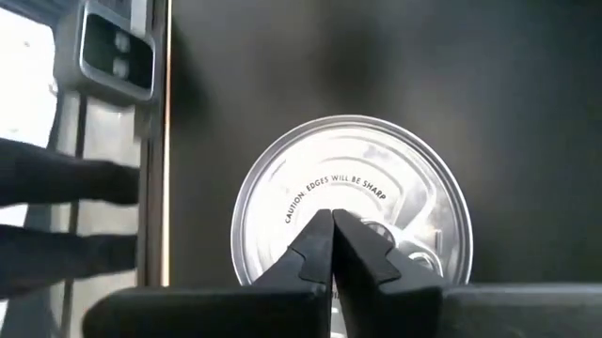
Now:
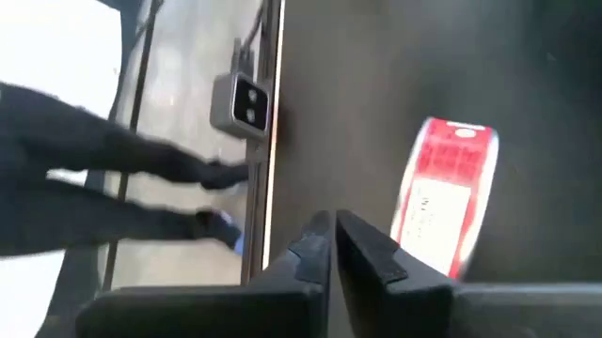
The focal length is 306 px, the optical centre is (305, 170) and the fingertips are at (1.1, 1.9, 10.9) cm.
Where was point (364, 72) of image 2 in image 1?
out of view
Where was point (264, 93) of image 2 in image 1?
[146, 42]
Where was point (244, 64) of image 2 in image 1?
[112, 1]
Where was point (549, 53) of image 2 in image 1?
out of view
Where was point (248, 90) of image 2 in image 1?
[115, 33]
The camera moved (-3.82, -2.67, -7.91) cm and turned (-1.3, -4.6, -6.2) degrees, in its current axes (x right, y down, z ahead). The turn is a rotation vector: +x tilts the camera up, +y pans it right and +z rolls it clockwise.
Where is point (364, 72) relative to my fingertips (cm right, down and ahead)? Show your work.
In image 1: out of view, so can't triangulate
Estimated depth ≈ 25.1 cm
Right of the camera = (x - centre x) × depth / focal length = (364 - 305) × 25.1 / 306 = 4.8 cm
Down from the camera = (y - centre y) × depth / focal length = (72 - 170) × 25.1 / 306 = -8.0 cm
From the fingertips = (right, down, depth) - fingertips = (4.8, -8.0, 25.1) - (1.1, 1.9, 10.9) = (3.7, -9.9, 14.2) cm
Between the fingers? no
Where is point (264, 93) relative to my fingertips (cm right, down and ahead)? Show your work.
In image 1: (146, 42)
Lens distortion: small
With the camera's turn undone = (146, 42) rotated by (1.3, 4.6, 6.2) degrees = (189, 24)
Parallax in x = 189 - 264 = -75 px
Pixels from centre = 189 - 305 = -116 px
Depth = (focal length × move right - pixels from centre × move ahead) / parallax = (306 × (-3.82) - (-116) × (-7.91)) / (-75) = (-1168.92 - 917.56) / (-75) = -2086.48 / (-75) = 27.8 cm
Right of the camera = (x - centre x) × depth / focal length = (264 - 305) × 27.8 / 306 = -3.7 cm
Down from the camera = (y - centre y) × depth / focal length = (93 - 170) × 27.8 / 306 = -7.0 cm
From the fingertips = (right, down, depth) - fingertips = (-3.7, -7.0, 27.8) - (1.1, 1.9, 10.9) = (-4.8, -8.9, 16.9) cm
Between the fingers? no
